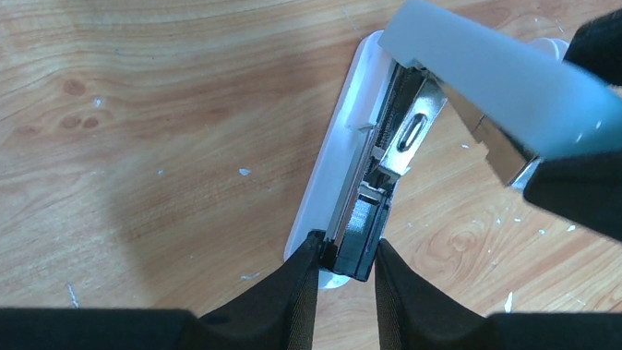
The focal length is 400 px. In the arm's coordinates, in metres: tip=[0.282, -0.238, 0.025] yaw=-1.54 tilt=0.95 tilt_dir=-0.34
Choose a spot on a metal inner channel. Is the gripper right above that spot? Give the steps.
Metal inner channel: pixel (396, 129)
Where the gripper would land: (345, 245)
Offset right in the picture: about 0.008 m
Offset up in the picture: about 0.042 m
Picture right, in the arm's axes = (cos(yaw), sin(yaw)) = (cos(-1.54), sin(-1.54)) = (0.031, -1.000)
Picture up, in the arm's axes = (-sin(yaw), cos(yaw)) = (1.000, 0.031)
Move = offset right * picture right + offset up * picture up = 0.008 * (0.031, -1.000) + 0.042 * (1.000, 0.031) = (0.042, -0.007) m
New position = tip + move = (0.282, -0.238) + (0.042, -0.007) = (0.324, -0.245) m
Length of the move = sqrt(0.042^2 + (-0.007)^2) = 0.043 m
Lined up (within 0.02 m)? 0.043 >= 0.02, so no
